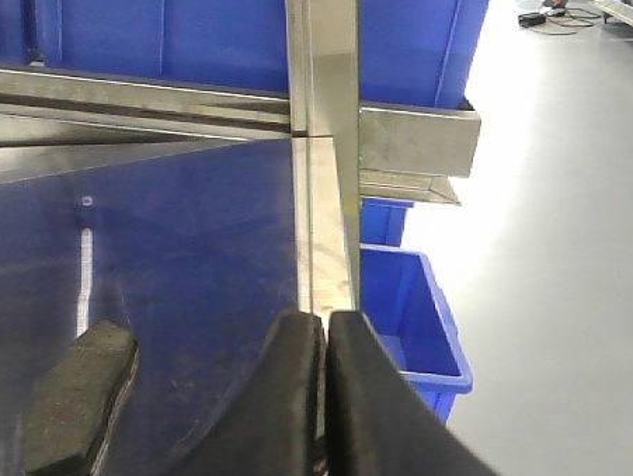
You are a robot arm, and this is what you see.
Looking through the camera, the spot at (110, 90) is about 66.8 centimeters away.
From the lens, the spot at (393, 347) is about 131.4 centimeters away.
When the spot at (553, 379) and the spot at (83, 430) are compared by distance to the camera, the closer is the spot at (83, 430).
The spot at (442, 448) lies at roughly 7.8 centimeters from the camera.
